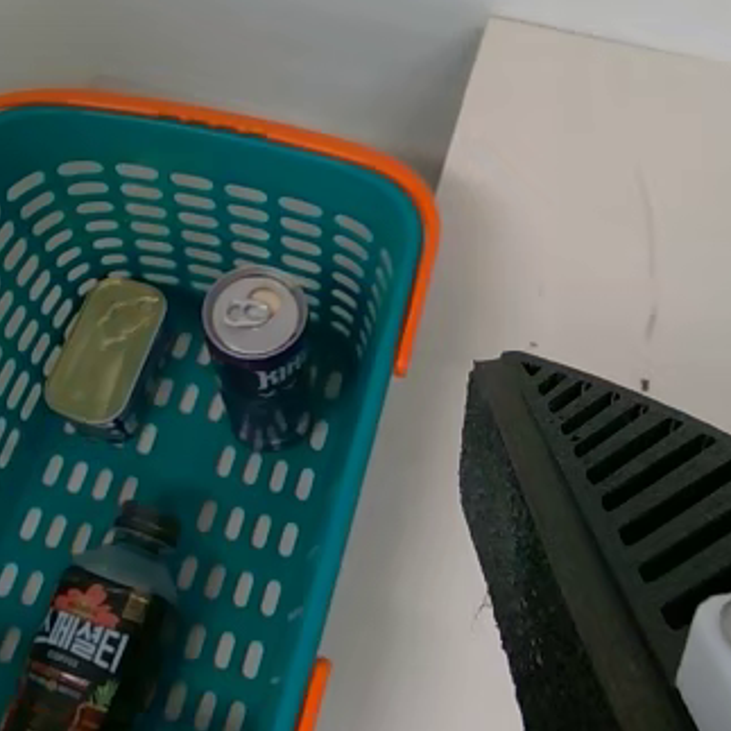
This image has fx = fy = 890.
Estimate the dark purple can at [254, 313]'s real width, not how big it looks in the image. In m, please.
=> Close to 0.048 m.
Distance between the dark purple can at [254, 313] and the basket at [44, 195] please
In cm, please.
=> The distance is about 16.4 cm.
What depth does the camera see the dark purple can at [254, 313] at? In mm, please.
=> 461 mm or so.
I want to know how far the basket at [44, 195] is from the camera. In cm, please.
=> The basket at [44, 195] sits about 53.5 cm away.
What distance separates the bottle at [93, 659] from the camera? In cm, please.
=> I'd say 46.5 cm.
